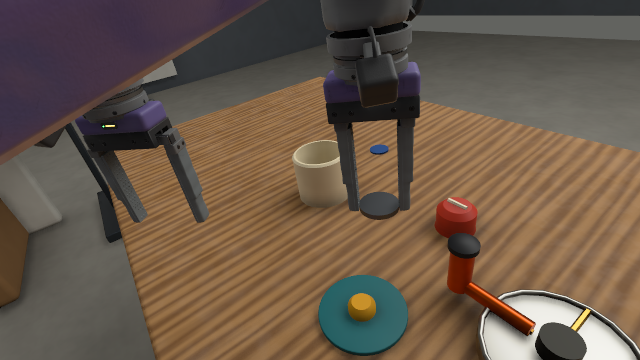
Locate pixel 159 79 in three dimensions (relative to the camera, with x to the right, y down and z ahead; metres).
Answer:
(-2.561, -1.604, 5.207)

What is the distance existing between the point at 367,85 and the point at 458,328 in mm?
387

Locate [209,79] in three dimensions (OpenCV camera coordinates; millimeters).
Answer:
(-1859, -1691, 5488)

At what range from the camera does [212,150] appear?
3.416ft

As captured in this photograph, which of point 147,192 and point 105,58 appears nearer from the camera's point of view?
point 105,58

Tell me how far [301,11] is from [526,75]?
4.215 meters

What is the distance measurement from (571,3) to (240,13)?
7.711m

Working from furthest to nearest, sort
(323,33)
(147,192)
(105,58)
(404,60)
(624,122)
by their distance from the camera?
(323,33) > (624,122) > (147,192) > (404,60) > (105,58)

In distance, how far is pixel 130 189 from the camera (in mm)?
409

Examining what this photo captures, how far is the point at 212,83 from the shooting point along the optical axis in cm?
522.3

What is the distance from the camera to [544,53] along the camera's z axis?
4114mm

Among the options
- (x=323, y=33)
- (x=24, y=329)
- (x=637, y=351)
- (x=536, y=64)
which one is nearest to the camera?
(x=637, y=351)

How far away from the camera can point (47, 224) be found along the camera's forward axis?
229.5cm

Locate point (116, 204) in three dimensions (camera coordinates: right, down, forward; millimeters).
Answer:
(-525, 63, 842)

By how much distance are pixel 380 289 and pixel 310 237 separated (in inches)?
7.17

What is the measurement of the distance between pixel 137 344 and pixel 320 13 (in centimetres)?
642.9

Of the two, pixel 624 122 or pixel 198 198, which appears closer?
pixel 198 198

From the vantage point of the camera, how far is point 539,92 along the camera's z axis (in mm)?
3111

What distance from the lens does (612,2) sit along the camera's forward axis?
5241mm

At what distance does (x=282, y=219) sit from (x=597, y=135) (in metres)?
2.661

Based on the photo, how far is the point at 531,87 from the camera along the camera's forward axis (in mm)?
3242

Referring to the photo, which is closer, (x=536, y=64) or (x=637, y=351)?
(x=637, y=351)

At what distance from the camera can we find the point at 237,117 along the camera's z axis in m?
1.270
